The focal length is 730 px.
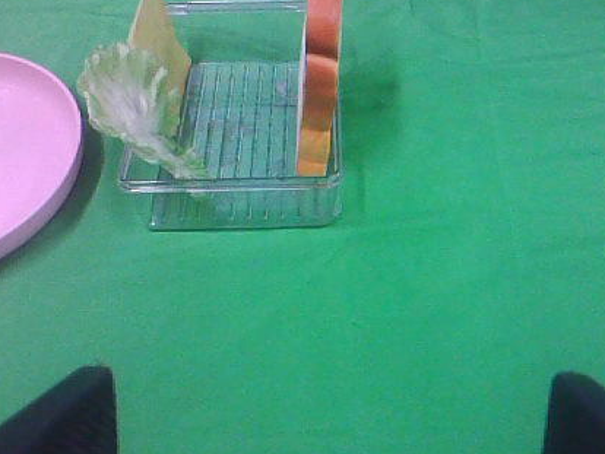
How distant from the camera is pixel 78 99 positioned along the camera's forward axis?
54.7 cm

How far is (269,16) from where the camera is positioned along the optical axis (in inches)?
23.99

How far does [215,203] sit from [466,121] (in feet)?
0.629

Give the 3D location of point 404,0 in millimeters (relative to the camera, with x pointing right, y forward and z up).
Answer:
(86, 618, 192)

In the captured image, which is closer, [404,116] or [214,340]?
[214,340]

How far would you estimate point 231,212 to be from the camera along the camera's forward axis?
0.452 meters

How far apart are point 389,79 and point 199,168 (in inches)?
6.58

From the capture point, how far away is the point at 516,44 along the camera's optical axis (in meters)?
0.571

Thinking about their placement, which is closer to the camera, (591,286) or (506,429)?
(506,429)

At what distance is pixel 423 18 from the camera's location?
59.9 centimetres

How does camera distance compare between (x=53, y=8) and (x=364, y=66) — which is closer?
(x=364, y=66)

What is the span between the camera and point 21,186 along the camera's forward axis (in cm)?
48.5

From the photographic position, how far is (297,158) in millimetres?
470

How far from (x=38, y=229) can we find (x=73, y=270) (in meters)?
0.035

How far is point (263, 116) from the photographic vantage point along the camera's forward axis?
52.7 cm

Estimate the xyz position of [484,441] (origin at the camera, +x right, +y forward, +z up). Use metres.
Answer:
(0.090, 0.357, -0.106)

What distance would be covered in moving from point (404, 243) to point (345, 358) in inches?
3.48

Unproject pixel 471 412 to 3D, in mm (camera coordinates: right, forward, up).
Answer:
(86, 367, -94)

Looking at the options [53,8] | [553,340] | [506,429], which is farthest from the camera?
[53,8]

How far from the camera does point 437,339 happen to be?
0.397m

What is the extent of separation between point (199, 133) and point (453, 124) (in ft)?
0.588

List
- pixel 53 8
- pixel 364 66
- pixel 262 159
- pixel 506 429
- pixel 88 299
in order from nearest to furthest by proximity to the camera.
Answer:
pixel 506 429, pixel 88 299, pixel 262 159, pixel 364 66, pixel 53 8

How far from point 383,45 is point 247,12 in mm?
121
